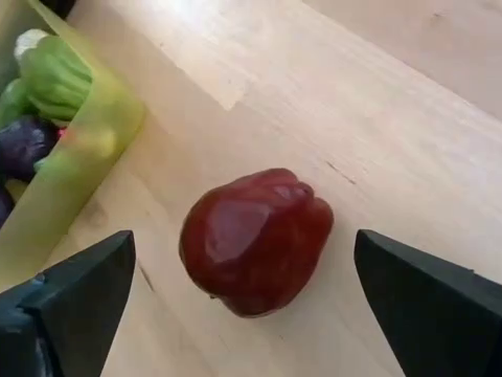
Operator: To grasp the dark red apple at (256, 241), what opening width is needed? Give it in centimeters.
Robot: 7.3
